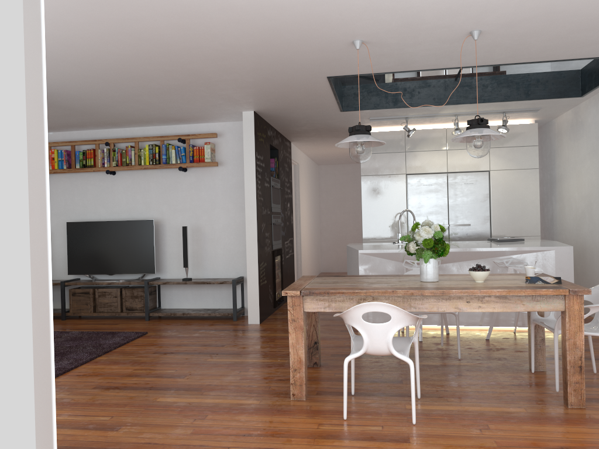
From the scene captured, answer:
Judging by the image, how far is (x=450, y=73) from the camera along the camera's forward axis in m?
5.83

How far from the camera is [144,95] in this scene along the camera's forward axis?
5235 millimetres

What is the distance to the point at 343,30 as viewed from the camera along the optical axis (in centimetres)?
360

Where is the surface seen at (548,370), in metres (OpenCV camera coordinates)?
(1.90, 1.12, 3.95)

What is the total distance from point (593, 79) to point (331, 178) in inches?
278

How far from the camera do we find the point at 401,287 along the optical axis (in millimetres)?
3438

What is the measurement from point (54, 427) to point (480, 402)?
2566 mm

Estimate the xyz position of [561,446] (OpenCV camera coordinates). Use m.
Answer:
(1.34, 1.14, 2.65)

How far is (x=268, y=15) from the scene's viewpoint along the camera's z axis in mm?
3302

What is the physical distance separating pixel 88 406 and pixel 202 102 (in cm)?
333

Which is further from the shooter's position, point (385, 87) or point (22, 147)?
point (385, 87)

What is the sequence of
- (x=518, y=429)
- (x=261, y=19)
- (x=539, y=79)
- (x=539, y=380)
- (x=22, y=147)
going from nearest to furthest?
(x=22, y=147) < (x=518, y=429) < (x=261, y=19) < (x=539, y=380) < (x=539, y=79)

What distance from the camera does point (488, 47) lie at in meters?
4.04

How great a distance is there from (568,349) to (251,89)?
3.56 meters

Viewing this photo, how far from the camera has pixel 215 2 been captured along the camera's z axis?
3.09m

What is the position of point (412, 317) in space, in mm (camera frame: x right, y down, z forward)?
(665, 548, 3048)

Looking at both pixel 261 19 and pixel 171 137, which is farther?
pixel 171 137

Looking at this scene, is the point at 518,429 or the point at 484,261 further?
the point at 484,261

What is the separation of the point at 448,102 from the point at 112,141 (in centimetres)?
426

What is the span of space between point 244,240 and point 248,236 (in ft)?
1.91

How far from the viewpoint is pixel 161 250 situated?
6.86 m

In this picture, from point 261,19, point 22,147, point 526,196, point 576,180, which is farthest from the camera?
point 526,196

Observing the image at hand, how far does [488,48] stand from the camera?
407cm
